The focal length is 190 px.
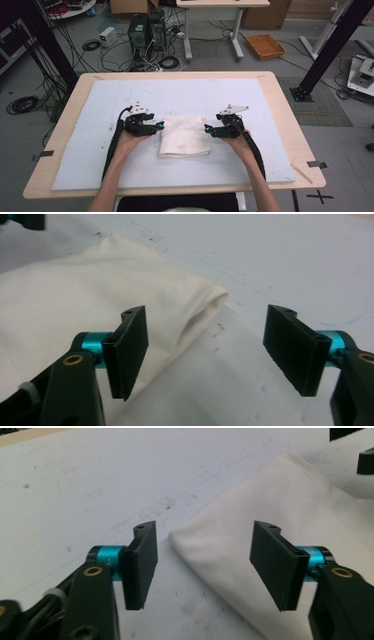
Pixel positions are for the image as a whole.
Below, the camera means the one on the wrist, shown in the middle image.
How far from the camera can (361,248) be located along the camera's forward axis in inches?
8.71

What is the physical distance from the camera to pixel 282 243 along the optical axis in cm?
23.1

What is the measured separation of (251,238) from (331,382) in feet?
0.58

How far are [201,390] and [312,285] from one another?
6.04 inches

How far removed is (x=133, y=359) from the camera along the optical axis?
0.273 ft

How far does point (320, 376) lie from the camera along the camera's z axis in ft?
0.24

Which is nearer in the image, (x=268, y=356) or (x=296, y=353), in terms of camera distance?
(x=296, y=353)

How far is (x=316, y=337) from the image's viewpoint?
0.07m

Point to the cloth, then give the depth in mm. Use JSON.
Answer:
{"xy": [89, 302], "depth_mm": 151}

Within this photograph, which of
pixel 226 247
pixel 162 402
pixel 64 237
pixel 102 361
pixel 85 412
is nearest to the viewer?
pixel 85 412

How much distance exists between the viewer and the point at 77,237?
25.3cm

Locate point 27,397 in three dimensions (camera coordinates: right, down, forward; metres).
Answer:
(-0.052, 0.025, 0.062)

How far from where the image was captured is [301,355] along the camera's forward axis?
0.08m

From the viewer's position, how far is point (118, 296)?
15.5 centimetres

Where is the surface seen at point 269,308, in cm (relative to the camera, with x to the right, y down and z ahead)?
(4.3, -0.6, 9.9)

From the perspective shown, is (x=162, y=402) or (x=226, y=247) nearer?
(x=162, y=402)

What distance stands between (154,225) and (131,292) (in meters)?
0.15

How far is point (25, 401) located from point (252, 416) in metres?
0.12
